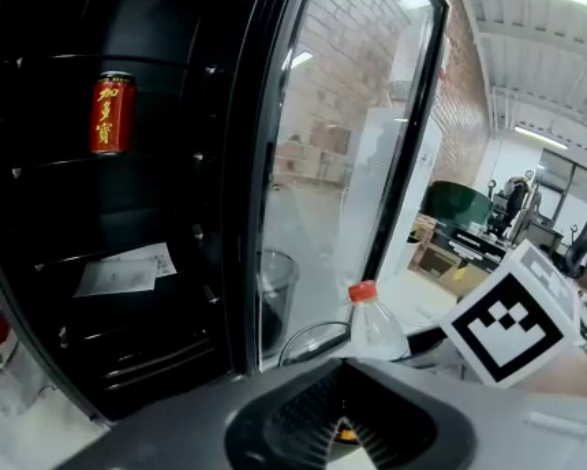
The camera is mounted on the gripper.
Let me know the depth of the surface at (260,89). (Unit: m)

0.225 m.

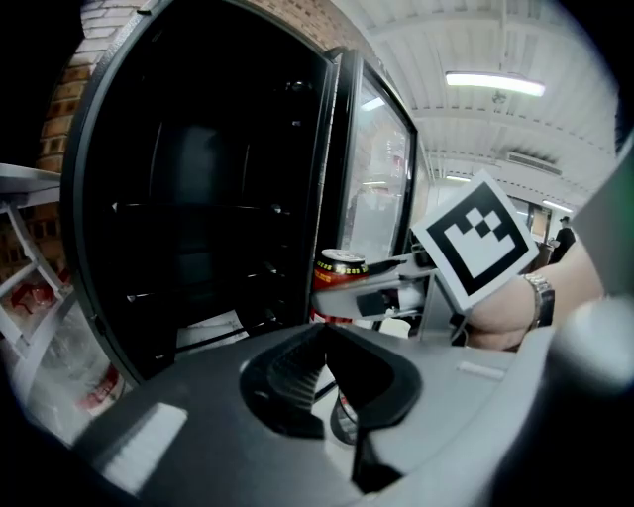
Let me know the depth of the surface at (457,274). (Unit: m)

0.071 m.

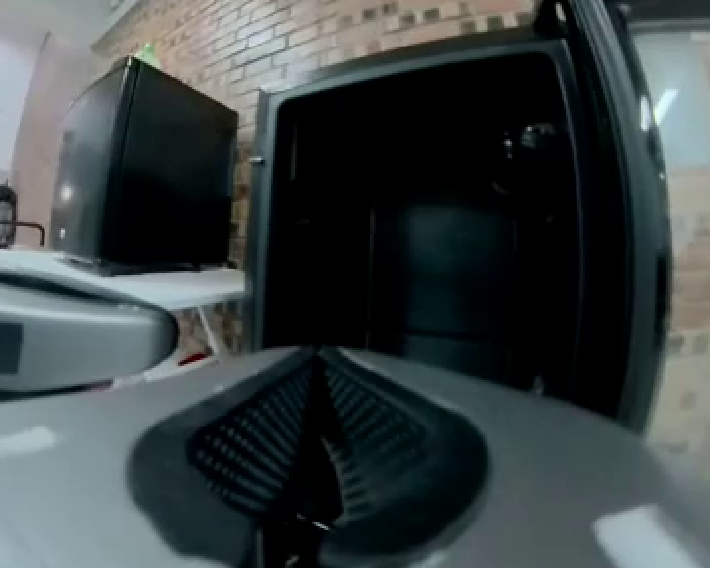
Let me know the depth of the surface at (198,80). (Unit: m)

0.911 m.

